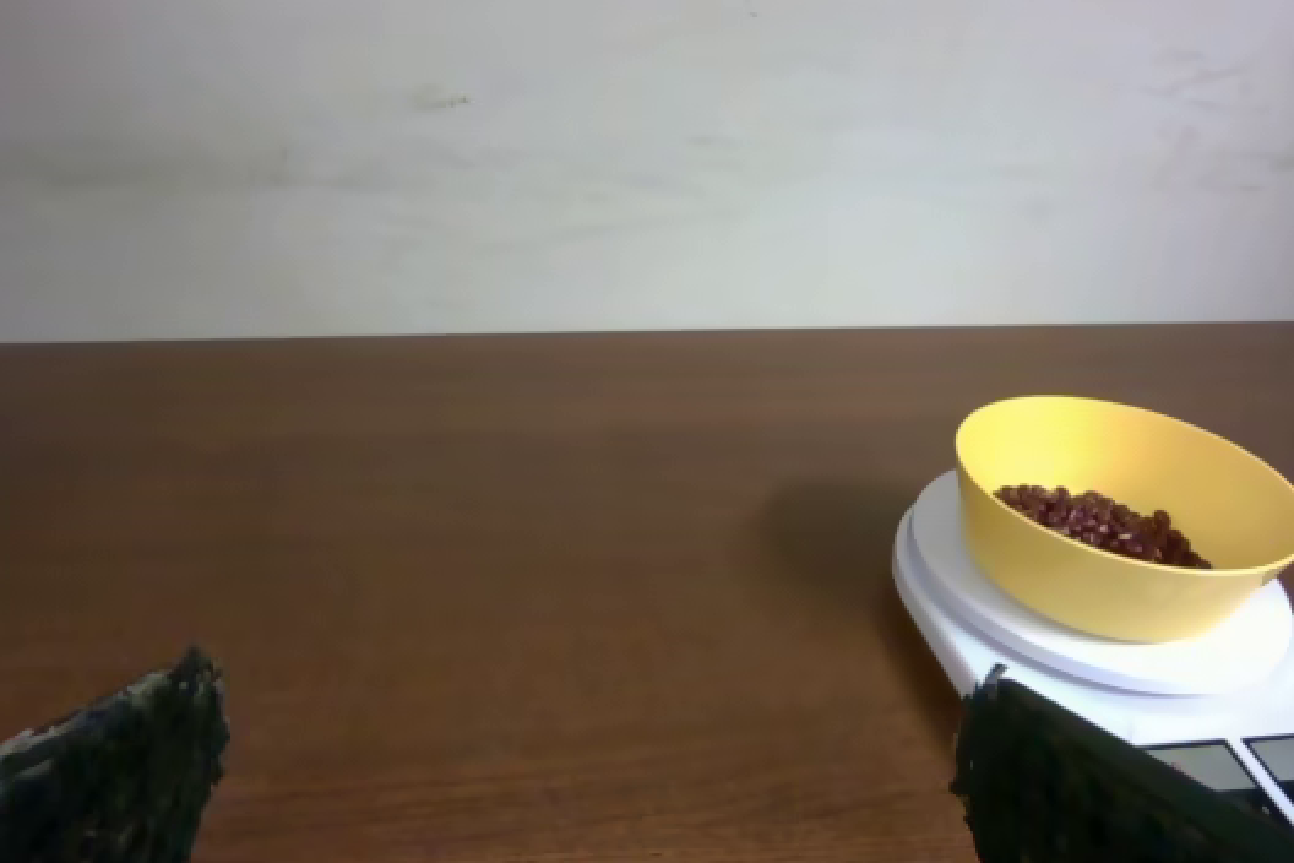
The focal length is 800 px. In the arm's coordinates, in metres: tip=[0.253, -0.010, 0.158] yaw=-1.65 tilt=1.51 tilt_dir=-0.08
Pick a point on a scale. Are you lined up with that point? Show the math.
Scale: pixel (996, 601)
Where the gripper would land, going straight down: below the image
Offset right in the image ~ 0.155 m
Offset up in the image ~ 0.173 m
Image right, in the arm's axes = (cos(yaw), sin(yaw)) = (cos(-1.65), sin(-1.65)) = (-0.079, -0.997)
Image up, in the arm's axes = (-sin(yaw), cos(yaw)) = (0.997, -0.079)
Move = offset right * image right + offset up * image up = 0.155 * (-0.079, -0.997) + 0.173 * (0.997, -0.079) = (0.160, -0.168) m
Target = tip + move = (0.253, -0.010) + (0.160, -0.168) = (0.413, -0.178) m
Length of the move = sqrt(0.160**2 + (-0.168)**2) = 0.232 m
Lined up (within 0.02 m)? 0.232 >= 0.02, so no
